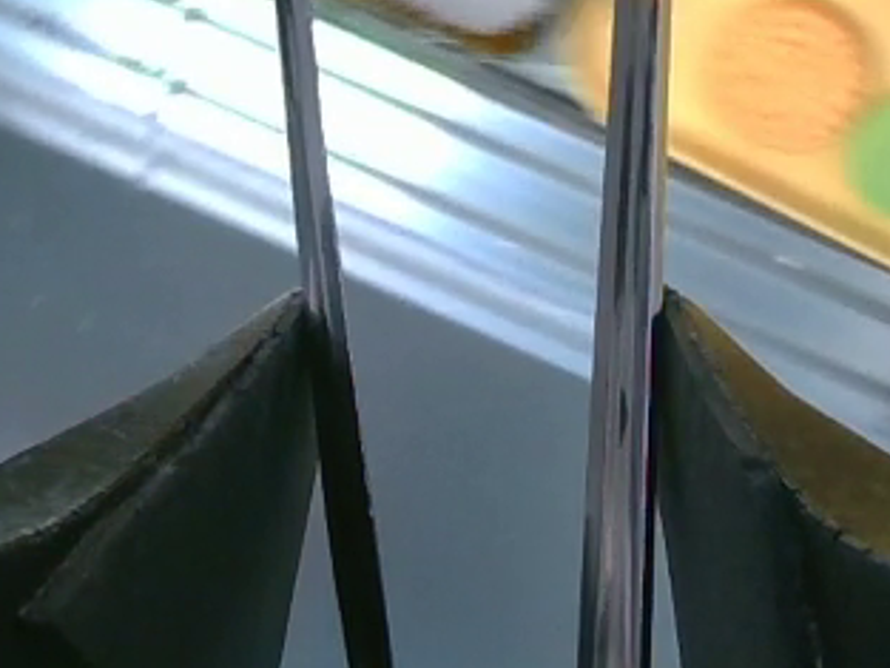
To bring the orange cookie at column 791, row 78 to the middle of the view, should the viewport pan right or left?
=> right
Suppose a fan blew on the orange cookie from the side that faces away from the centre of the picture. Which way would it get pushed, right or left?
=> left
